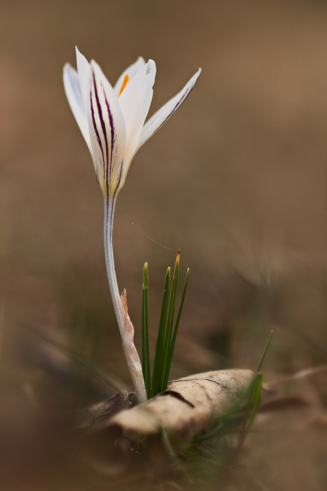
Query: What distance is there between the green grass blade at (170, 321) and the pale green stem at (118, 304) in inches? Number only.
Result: 0.5
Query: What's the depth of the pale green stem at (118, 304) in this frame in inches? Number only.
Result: 6.9
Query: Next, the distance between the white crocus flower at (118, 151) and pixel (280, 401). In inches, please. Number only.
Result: 3.2
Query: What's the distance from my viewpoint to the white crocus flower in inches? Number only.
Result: 6.9
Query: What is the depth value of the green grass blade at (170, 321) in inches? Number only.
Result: 6.8
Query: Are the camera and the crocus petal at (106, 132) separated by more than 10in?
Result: no
